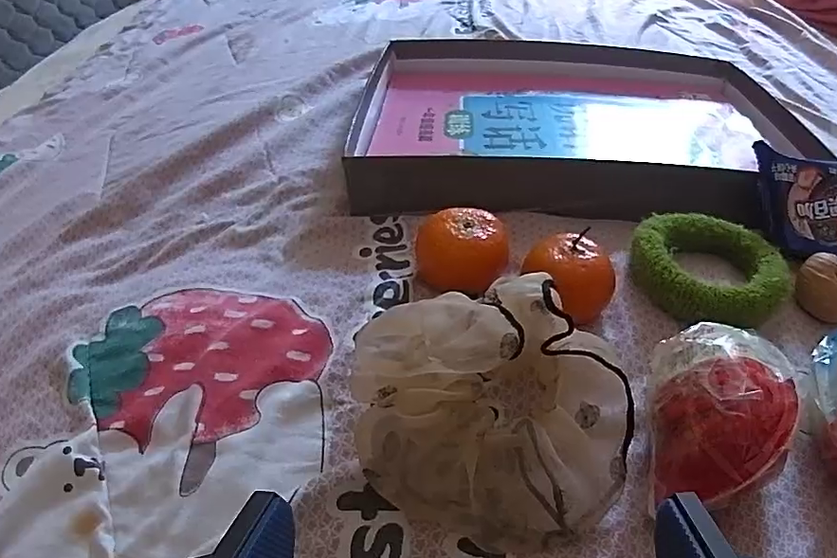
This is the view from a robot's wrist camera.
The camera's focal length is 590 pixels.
Going left to right through the image, is the cream drawstring pouch the first of the cream drawstring pouch and the walnut you would count?
Answer: Yes
Scanning the picture right to left like Arabic text, which would you reach first, the blue snack packet near (812, 206) or the cream drawstring pouch?
Answer: The blue snack packet
If this image were displayed mirrored, would the walnut show up on the left or right half?
Answer: Left
In a NumPy image array indexed as img[row, col] with row 0 at the top, is the row index of the cream drawstring pouch larger than that of the blue snack packet near (812, 206)?
Answer: Yes
